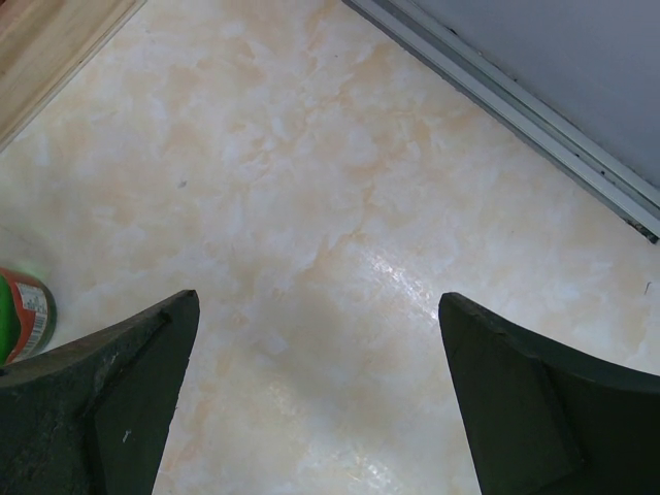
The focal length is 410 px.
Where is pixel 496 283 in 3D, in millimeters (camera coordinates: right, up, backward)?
(105, -20, -255)

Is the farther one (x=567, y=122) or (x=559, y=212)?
(x=567, y=122)

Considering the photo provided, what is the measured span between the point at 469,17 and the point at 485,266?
0.181 m

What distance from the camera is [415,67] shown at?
0.275 m

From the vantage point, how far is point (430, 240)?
0.259 m

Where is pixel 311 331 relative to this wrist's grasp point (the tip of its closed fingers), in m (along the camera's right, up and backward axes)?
(-0.007, -0.030, -0.103)

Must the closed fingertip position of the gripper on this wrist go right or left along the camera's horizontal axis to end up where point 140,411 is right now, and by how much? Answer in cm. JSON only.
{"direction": "left", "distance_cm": 4.5}

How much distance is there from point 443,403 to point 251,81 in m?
0.244

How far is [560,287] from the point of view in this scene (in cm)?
25.4

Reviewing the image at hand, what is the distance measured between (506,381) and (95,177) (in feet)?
0.896

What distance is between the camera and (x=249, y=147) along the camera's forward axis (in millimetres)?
268

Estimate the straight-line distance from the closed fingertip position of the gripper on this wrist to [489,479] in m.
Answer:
0.075

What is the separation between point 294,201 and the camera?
26.3 cm

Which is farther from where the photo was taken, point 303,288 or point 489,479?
point 303,288

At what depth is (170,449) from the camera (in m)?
0.244

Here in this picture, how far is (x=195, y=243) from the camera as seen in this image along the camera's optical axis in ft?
0.854

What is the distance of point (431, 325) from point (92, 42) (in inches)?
11.53

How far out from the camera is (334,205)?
263 millimetres

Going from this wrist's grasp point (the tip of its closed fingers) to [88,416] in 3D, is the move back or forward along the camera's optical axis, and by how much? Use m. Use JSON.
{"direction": "back", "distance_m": 0.068}

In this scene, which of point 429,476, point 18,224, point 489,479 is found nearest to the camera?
point 489,479

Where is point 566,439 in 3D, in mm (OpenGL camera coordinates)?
(44, -35, -74)

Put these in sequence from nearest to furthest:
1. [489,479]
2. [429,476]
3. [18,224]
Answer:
[489,479] < [429,476] < [18,224]

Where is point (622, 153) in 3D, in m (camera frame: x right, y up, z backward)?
(0.201, 0.067, -0.275)

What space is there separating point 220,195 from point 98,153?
0.291ft

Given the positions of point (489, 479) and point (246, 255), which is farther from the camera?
point (246, 255)

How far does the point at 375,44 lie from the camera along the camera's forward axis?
277mm

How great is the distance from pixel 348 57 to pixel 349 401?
227 millimetres
